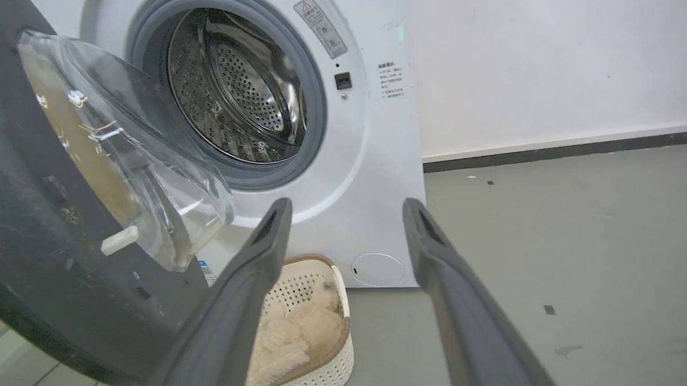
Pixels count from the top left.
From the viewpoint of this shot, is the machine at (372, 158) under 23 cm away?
No.
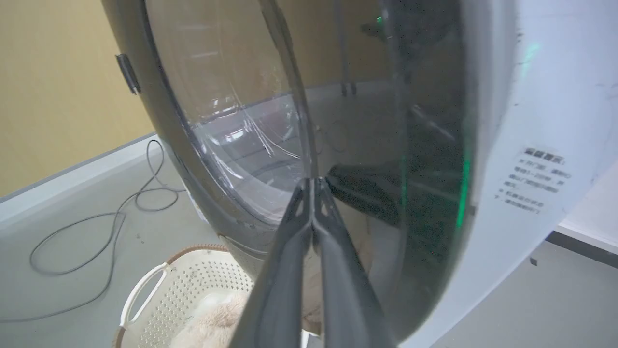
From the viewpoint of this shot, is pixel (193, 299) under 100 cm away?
Yes.
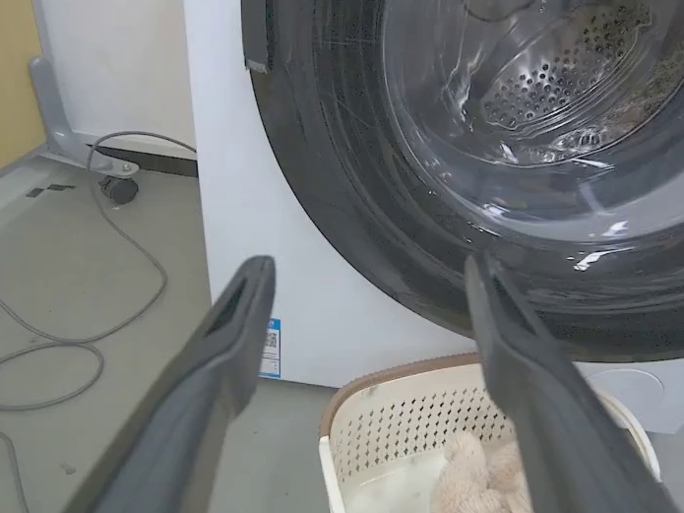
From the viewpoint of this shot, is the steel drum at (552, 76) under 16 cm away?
No.
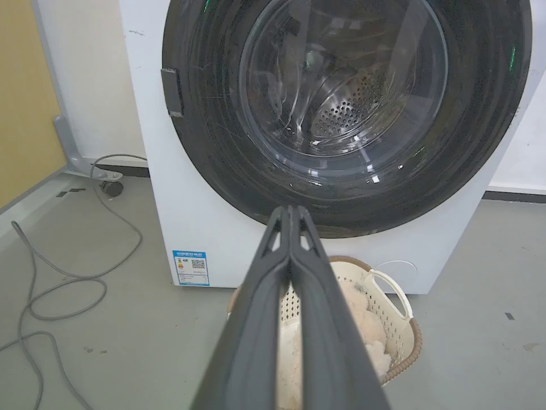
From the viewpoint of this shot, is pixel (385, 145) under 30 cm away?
No.
